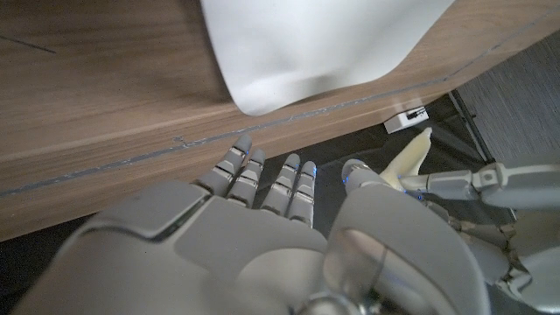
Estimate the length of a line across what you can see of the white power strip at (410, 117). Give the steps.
Physical span ≈ 15.7 cm
Opposite edges: (385, 127), (426, 112)
Span in the image = √((426 - 385)² + (127 - 112)²) = 44 px
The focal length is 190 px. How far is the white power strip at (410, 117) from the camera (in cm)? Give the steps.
Depth = focal length × physical span / span in the image = 190 × 15.7 / 44 = 67.8 cm
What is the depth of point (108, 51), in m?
0.123
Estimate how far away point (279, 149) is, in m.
0.550
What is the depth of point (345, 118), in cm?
49.3
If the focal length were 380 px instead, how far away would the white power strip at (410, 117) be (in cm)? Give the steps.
Depth = focal length × physical span / span in the image = 380 × 15.7 / 44 = 135.6 cm
